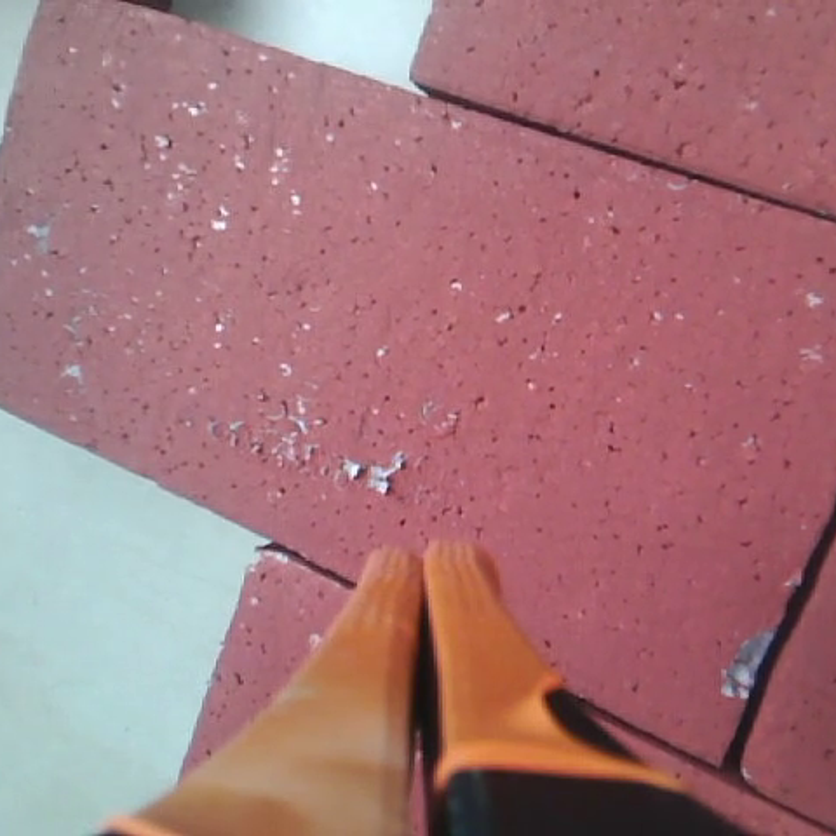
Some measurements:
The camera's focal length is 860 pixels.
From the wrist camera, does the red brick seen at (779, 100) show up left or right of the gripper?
right
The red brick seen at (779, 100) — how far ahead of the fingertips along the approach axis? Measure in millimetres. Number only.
90
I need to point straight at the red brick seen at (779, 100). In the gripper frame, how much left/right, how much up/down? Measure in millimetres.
right: 75, up: 64
